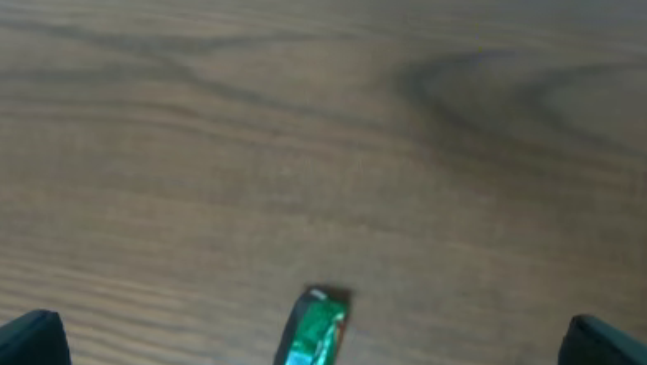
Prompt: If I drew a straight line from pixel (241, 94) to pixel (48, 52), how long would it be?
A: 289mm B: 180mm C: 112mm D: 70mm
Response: B

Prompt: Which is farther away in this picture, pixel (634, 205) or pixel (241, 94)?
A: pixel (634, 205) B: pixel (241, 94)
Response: B

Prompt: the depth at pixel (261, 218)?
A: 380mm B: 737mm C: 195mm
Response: A

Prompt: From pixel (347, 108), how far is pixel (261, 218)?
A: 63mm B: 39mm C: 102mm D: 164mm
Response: C

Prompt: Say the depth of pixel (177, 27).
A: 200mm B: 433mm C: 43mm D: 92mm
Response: B

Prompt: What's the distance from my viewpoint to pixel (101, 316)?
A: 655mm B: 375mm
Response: B

